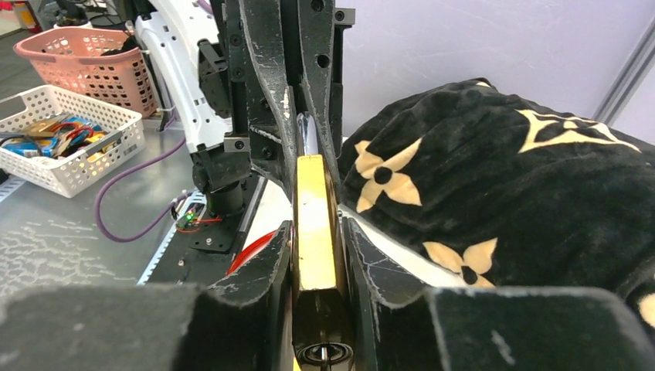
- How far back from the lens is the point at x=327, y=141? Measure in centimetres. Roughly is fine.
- around 16 cm
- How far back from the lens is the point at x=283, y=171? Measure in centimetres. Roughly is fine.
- around 19 cm
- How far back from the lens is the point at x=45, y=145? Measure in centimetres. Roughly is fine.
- around 68 cm
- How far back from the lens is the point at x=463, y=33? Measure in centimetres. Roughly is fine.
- around 67 cm
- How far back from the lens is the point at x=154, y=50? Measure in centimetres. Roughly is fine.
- around 46 cm
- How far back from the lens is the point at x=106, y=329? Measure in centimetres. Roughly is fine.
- around 3 cm
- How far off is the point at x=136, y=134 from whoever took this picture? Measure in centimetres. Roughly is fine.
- around 71 cm
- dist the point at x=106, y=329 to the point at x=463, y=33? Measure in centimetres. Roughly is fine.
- around 77 cm
